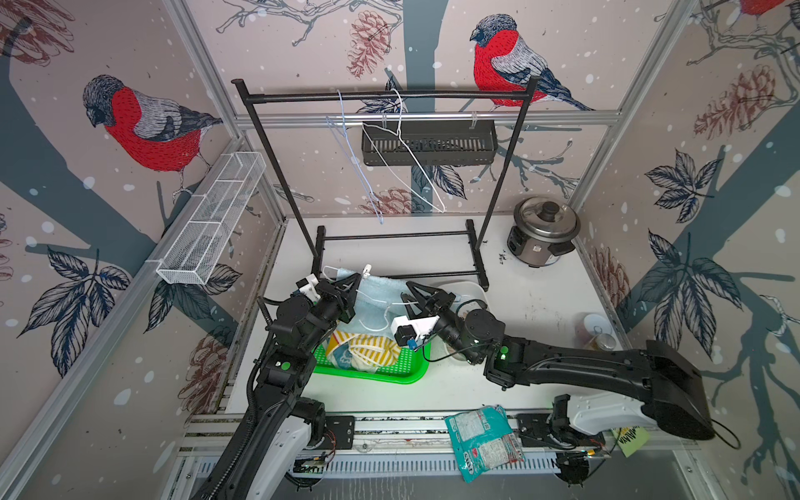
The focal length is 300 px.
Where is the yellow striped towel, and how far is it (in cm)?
(374, 351), 81.9 cm
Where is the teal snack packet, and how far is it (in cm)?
(484, 440), 70.7 cm
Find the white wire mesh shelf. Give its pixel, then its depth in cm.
(191, 256), 71.7 cm
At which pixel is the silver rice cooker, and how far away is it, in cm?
(545, 228), 94.5 cm
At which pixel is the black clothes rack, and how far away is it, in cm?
(383, 87), 91.2 cm
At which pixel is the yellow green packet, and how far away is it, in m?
(631, 439), 0.730 m
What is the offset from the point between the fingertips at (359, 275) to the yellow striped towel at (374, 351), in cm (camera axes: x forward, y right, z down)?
9.1, 2.6, 21.7
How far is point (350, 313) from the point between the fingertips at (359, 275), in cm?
9.7
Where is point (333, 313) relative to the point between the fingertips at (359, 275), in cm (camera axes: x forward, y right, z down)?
-9.0, -4.0, 7.0
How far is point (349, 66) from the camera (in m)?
0.869
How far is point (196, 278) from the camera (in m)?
0.652
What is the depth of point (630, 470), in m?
0.708
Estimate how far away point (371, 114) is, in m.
0.948
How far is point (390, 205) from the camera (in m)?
1.257
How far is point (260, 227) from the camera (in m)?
1.153
